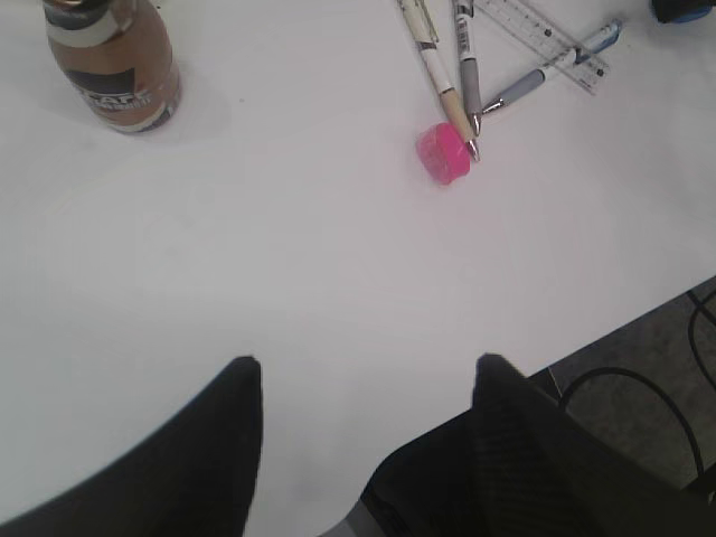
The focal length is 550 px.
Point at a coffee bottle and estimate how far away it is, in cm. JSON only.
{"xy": [113, 62], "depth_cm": 26.5}
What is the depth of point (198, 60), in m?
0.367
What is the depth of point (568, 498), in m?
0.071
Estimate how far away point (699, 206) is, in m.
0.433
